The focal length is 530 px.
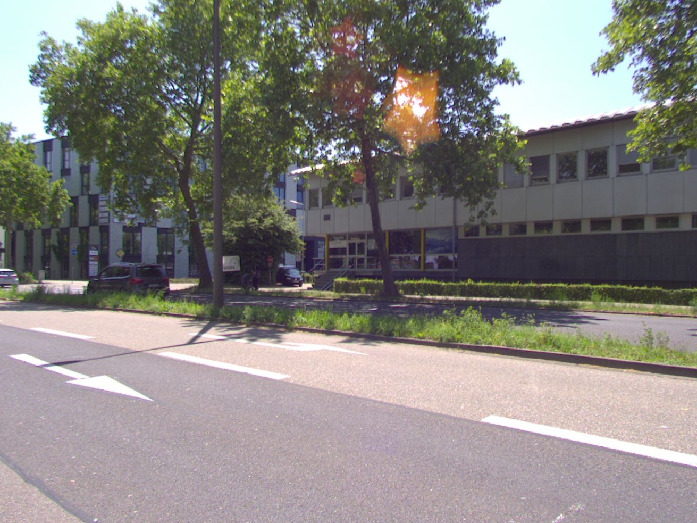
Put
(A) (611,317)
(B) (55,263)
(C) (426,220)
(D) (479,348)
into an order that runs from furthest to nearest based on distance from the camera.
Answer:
(B) (55,263) → (C) (426,220) → (A) (611,317) → (D) (479,348)

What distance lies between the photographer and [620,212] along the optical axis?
25375mm

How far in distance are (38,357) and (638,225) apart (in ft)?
92.6

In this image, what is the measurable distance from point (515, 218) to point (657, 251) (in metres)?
7.18

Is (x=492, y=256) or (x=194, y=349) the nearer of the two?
(x=194, y=349)

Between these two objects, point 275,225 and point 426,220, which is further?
point 275,225

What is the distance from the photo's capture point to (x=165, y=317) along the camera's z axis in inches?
636

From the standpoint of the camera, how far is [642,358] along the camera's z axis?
747 centimetres

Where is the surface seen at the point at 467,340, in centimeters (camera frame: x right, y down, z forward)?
(213, 137, 946)

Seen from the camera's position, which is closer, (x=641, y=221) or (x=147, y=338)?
(x=147, y=338)

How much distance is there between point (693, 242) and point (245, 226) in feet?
104

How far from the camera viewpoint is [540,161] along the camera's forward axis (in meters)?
28.2

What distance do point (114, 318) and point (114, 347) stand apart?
275 inches

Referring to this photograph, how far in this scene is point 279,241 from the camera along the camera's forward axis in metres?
45.9

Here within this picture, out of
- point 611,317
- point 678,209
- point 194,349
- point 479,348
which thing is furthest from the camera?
point 678,209

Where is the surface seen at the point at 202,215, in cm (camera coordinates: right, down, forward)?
(-991, -307, 3637)

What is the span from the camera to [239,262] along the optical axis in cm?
4492

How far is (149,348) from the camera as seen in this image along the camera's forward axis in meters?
9.97

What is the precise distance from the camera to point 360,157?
25299mm

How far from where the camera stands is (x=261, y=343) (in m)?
10.3

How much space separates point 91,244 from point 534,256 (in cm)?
5520

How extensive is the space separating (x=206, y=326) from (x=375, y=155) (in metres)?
13.7

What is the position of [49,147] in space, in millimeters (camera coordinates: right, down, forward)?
(-39358, -14552, 70736)
